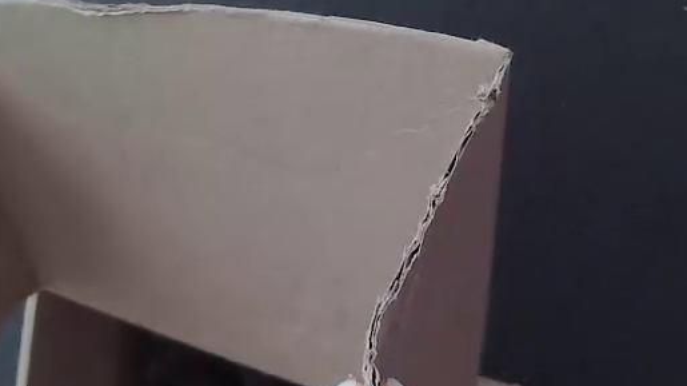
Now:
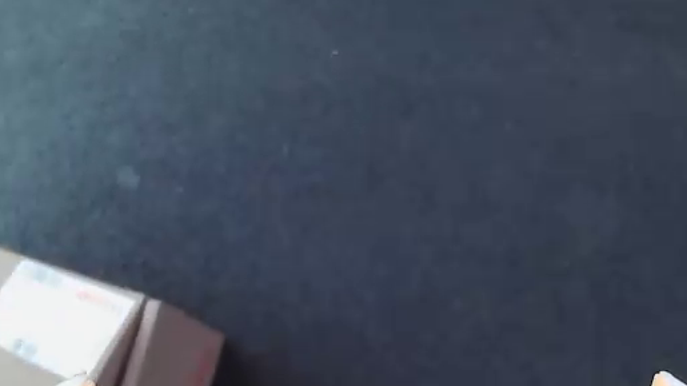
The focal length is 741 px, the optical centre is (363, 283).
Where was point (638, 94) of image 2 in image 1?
out of view
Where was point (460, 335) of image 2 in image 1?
out of view
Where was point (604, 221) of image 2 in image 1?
out of view
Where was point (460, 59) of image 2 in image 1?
out of view
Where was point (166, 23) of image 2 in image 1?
out of view
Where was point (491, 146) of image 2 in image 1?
out of view
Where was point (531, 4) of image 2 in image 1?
out of view
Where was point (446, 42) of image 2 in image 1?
out of view
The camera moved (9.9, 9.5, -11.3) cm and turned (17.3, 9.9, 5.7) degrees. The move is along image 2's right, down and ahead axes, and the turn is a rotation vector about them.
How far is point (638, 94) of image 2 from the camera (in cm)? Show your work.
In image 1: out of view, so can't triangulate
Estimated depth ≈ 38.8 cm
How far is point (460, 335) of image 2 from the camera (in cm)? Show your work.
In image 1: out of view, so can't triangulate
Estimated depth ≈ 36.6 cm
